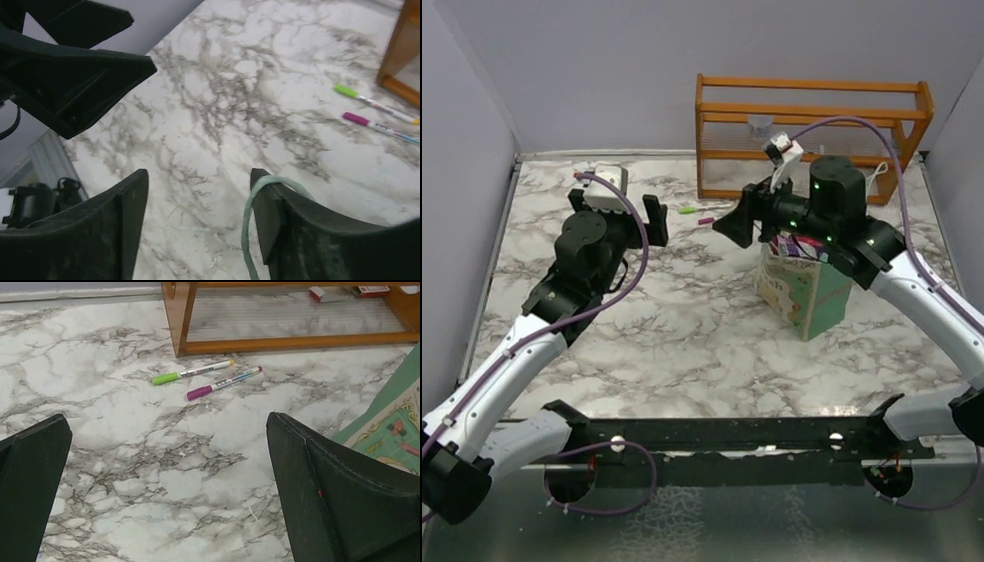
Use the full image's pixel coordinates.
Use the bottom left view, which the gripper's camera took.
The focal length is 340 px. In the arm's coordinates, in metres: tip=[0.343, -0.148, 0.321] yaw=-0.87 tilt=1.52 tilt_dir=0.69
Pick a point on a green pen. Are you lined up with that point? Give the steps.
Green pen: pixel (192, 372)
Spot straight below the gripper: (141, 552)
Offset right in the picture ≈ 0.064 m
Offset up in the picture ≈ 0.260 m
Picture right, in the arm's axes = (cos(yaw), sin(yaw)) = (cos(-0.87), sin(-0.87)) = (0.645, -0.764)
Picture up, in the arm's axes = (-sin(yaw), cos(yaw)) = (0.764, 0.645)
Move = offset right × picture right + offset up × picture up = 0.064 × (0.645, -0.764) + 0.260 × (0.764, 0.645) = (0.240, 0.119) m
New position = tip + move = (0.343, -0.148) + (0.240, 0.119) = (0.583, -0.029) m
Distance to move = √(0.240² + 0.119²) = 0.268 m
Lined up (within 0.02 m)? 0.268 ≥ 0.02, so no
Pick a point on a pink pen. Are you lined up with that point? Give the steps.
Pink pen: pixel (222, 382)
Spot straight below the gripper: (141, 552)
Offset right in the picture ≈ 0.111 m
Offset up in the picture ≈ 0.242 m
Picture right, in the arm's axes = (cos(yaw), sin(yaw)) = (cos(-0.87), sin(-0.87)) = (0.645, -0.764)
Picture up, in the arm's axes = (-sin(yaw), cos(yaw)) = (0.764, 0.645)
Move = offset right × picture right + offset up × picture up = 0.111 × (0.645, -0.764) + 0.242 × (0.764, 0.645) = (0.256, 0.071) m
New position = tip + move = (0.343, -0.148) + (0.256, 0.071) = (0.599, -0.077) m
Distance to move = √(0.256² + 0.071²) = 0.266 m
Lined up (within 0.02 m)? 0.266 ≥ 0.02, so no
